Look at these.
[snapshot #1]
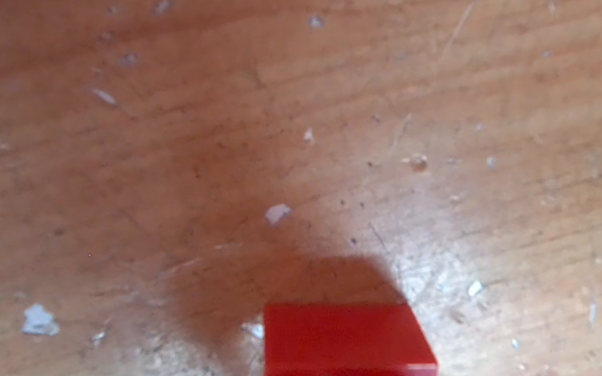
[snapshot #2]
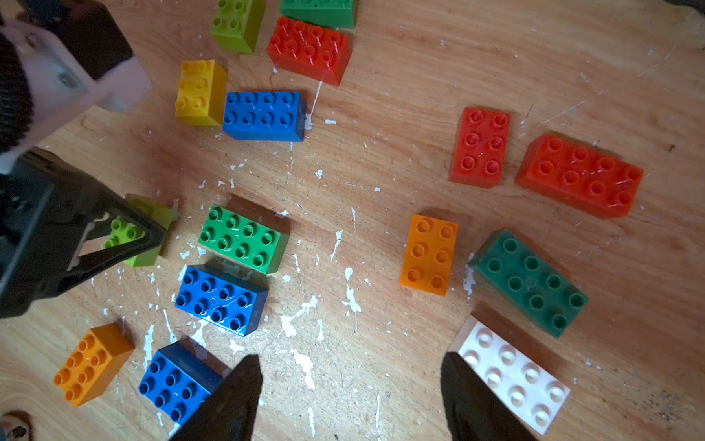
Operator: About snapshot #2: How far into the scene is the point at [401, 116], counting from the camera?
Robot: 21.9 cm.
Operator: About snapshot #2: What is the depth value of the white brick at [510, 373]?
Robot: 16.8 cm.
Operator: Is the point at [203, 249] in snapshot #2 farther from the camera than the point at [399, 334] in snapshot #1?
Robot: Yep.
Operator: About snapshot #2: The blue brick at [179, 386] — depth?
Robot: 20.3 cm.
